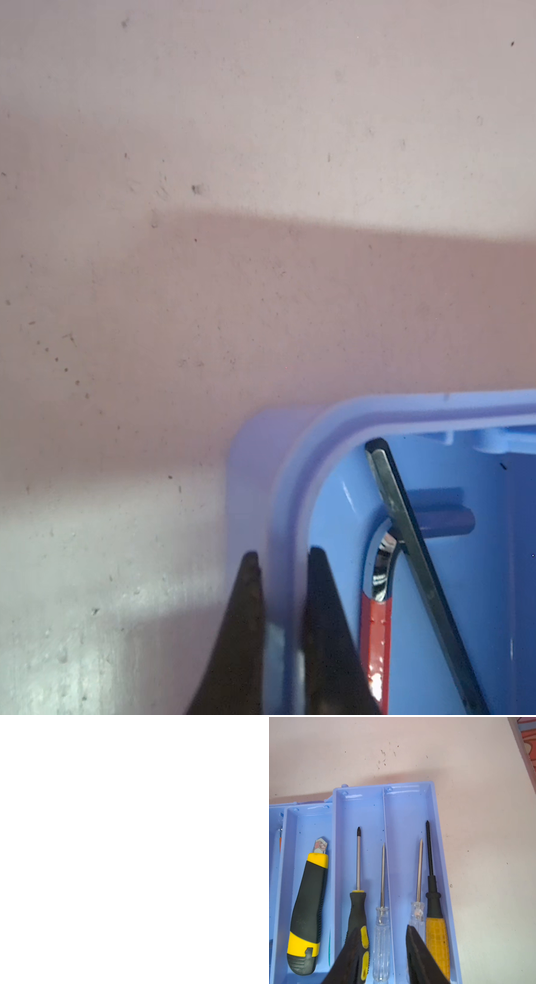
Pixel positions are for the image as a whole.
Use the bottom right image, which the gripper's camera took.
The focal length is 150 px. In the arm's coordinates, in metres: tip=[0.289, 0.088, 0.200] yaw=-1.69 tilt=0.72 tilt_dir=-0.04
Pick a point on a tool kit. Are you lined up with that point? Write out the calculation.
Tool kit: at (365, 814)
Where the gripper would land if lowered vertically: (384, 913)
Gap right in the picture ~ -0.026 m
Gap up in the picture ~ 0.124 m
Picture right, in the arm's axes = (cos(yaw), sin(yaw)) = (cos(-1.69), sin(-1.69)) = (-0.119, -0.993)
Picture up, in the arm's axes = (-sin(yaw), cos(yaw)) = (0.993, -0.119)
Move = gap right * picture right + gap up * picture up = -0.026 * (-0.119, -0.993) + 0.124 * (0.993, -0.119) = (0.126, 0.011) m
Target = tip + move = (0.289, 0.088) + (0.126, 0.011) = (0.415, 0.099) m
Distance to move = sqrt(0.126**2 + 0.011**2) = 0.126 m
Lined up (within 0.02 m)? 0.126 >= 0.02, so no
